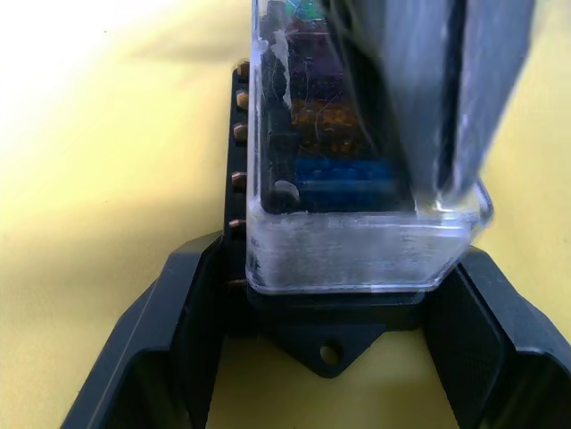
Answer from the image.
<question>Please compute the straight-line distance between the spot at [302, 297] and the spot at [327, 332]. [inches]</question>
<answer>0.5 in.</answer>
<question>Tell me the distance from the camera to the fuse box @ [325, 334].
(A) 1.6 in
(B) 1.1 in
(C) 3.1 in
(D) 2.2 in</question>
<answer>C</answer>
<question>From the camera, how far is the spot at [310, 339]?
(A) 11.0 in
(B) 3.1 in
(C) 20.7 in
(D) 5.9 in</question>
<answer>B</answer>
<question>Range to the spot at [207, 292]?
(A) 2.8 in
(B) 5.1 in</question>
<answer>A</answer>
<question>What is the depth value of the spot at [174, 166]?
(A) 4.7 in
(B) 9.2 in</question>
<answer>A</answer>
